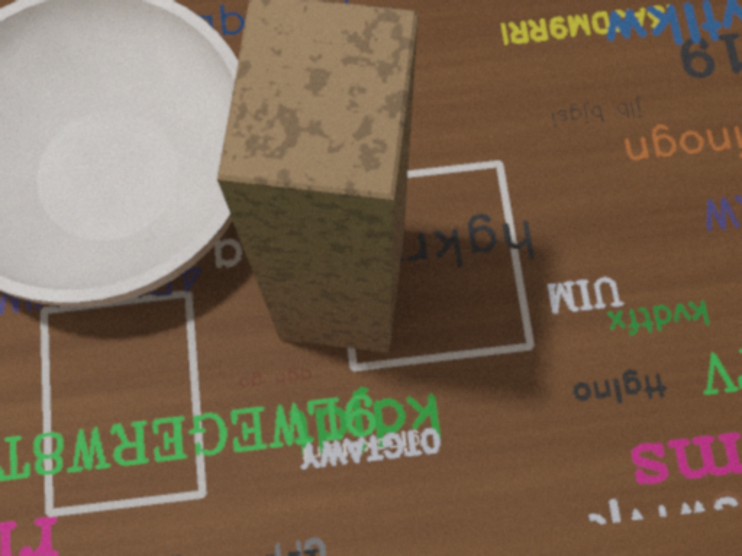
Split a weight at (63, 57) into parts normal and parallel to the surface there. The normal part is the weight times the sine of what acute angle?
Approx. 47 degrees
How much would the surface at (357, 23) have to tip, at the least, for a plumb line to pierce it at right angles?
Approx. 0 degrees
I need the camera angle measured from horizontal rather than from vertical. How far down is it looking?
Approx. 73 degrees
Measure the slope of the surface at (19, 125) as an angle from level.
Approx. 32 degrees
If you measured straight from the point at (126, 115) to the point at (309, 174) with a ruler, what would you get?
Approx. 6.3 inches
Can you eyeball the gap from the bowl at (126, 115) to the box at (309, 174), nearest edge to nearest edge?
Approx. 0.5 inches
